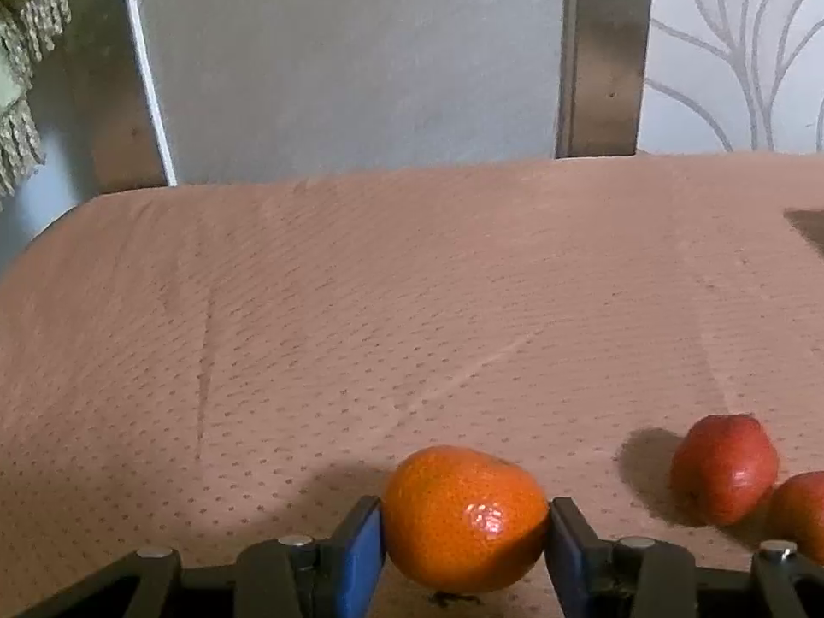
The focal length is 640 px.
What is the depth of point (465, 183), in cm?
36.1
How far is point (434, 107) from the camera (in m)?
0.406
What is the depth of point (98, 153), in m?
0.365
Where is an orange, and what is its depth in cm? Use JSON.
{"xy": [466, 520], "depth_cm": 13.0}
